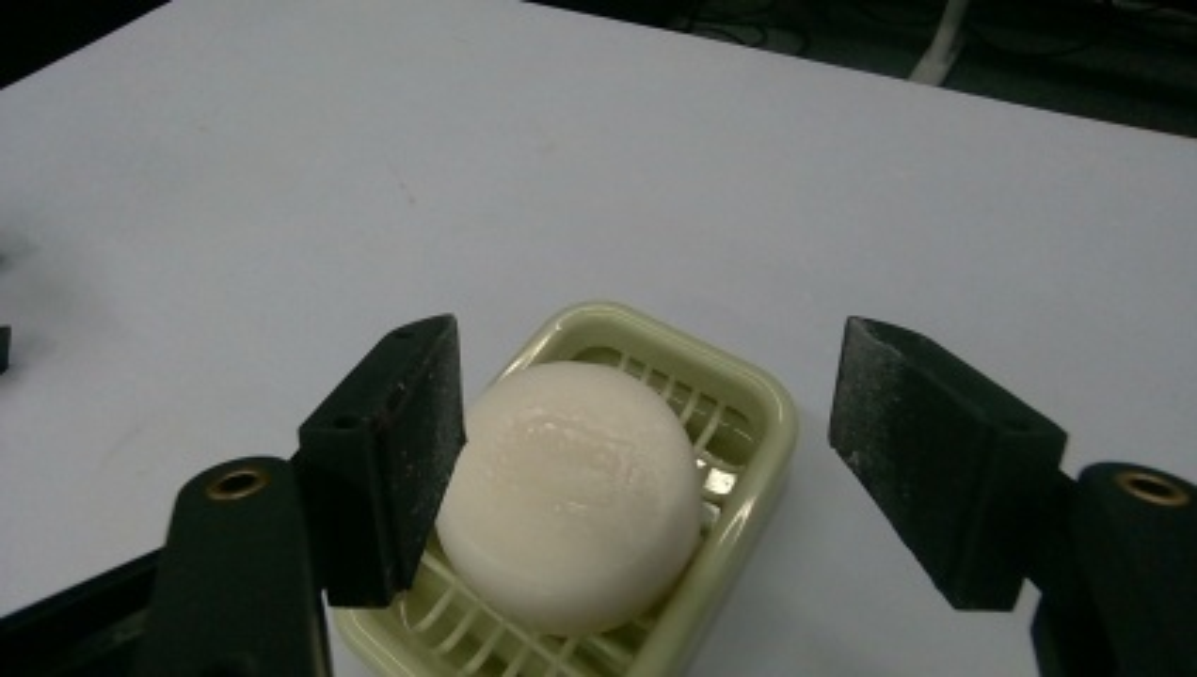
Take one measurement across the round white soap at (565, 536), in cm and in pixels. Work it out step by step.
Physical span ≈ 6.5 cm
Edge pixels: (537, 633), (615, 371)
Span in the image = sqrt((615 - 537)^2 + (633 - 371)^2) = 273 px
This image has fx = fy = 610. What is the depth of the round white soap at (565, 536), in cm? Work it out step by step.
Distance = focal length * physical span / span in the image = 610 * 6.5 / 273 = 14.5 cm
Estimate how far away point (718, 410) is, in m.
0.188
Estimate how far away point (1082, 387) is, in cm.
20.1
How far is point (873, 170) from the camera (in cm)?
27.2
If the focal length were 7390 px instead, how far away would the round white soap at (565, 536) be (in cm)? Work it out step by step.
Distance = focal length * physical span / span in the image = 7390 * 6.5 / 273 = 176.0 cm
